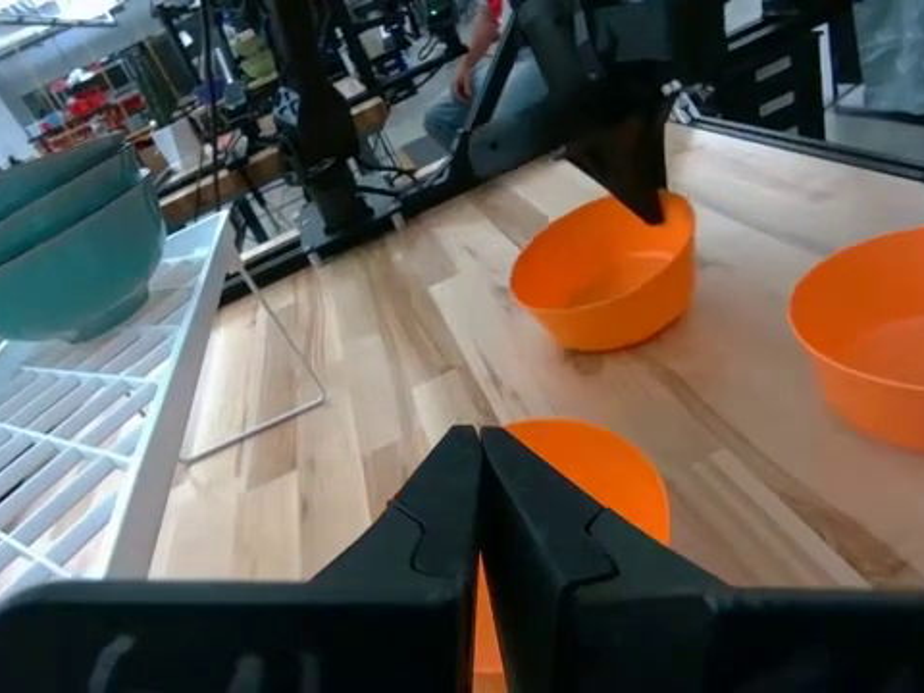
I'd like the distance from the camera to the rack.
195mm.
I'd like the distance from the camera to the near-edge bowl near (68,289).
272mm.
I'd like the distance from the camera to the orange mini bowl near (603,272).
446mm.
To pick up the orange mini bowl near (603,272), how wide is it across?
116mm.
